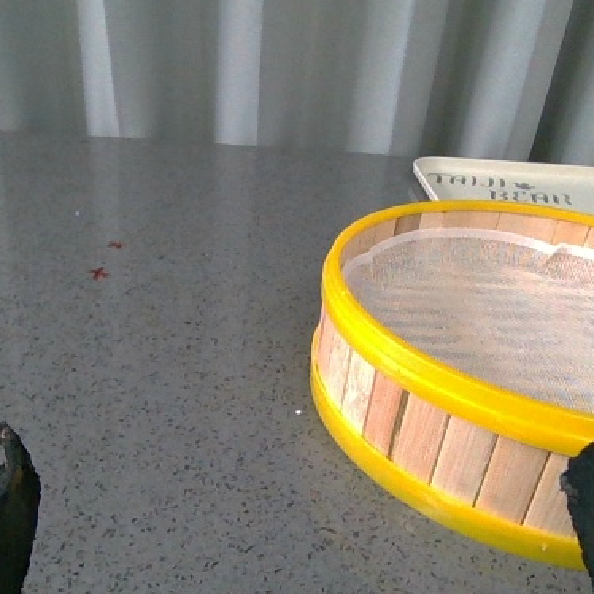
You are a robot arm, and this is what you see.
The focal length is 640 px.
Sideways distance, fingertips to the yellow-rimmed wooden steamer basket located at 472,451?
Around 7.7 centimetres to the right.
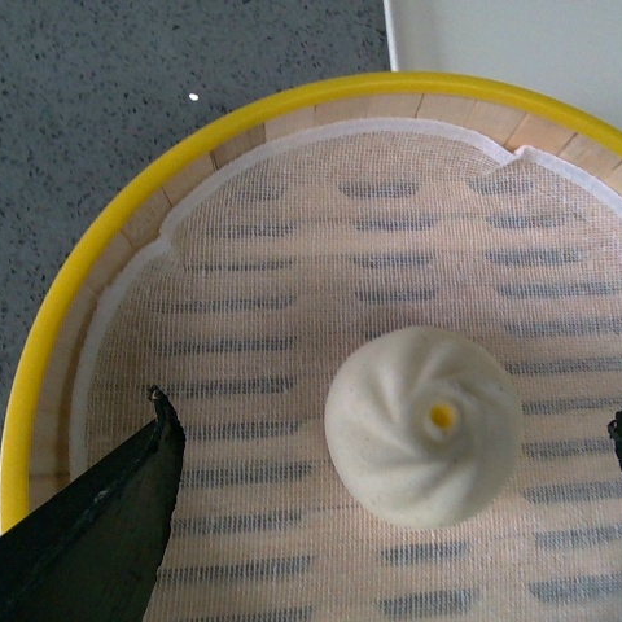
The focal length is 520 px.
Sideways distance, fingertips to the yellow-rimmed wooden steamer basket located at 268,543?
Around 3.2 centimetres to the left.
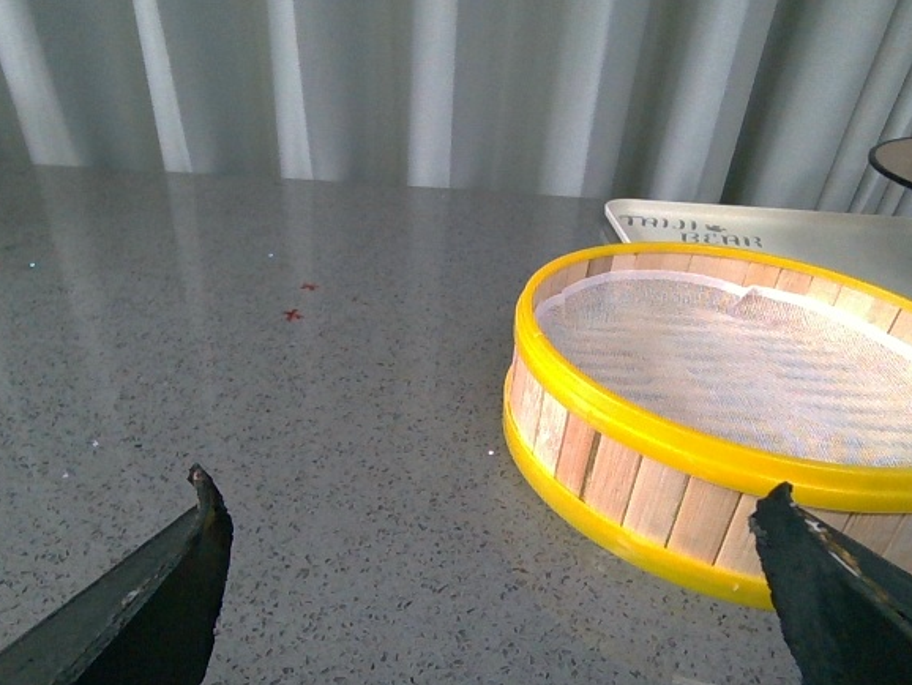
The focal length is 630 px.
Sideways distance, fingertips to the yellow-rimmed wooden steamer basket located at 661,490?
Around 7.7 centimetres to the right.
